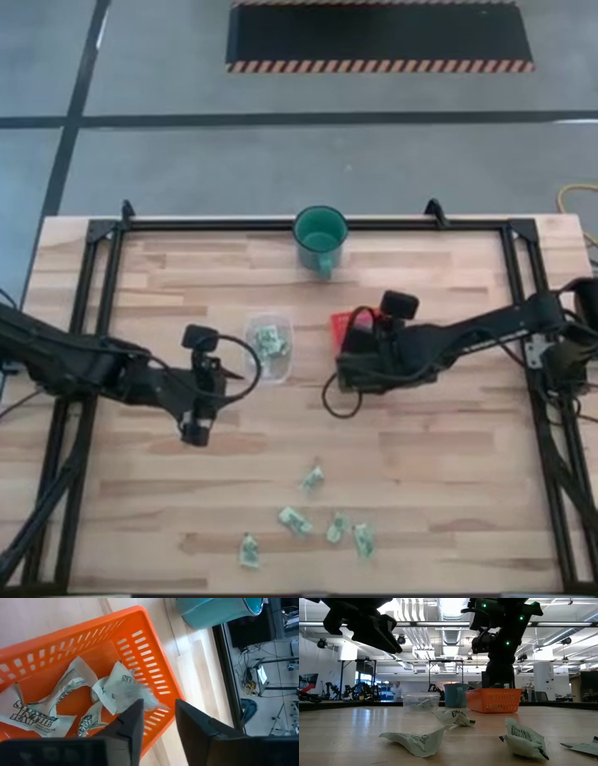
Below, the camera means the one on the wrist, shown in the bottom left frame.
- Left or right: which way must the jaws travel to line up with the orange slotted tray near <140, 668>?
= left
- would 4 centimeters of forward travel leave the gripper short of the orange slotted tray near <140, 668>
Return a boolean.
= true
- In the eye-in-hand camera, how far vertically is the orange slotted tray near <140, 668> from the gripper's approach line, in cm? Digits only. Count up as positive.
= +0.9
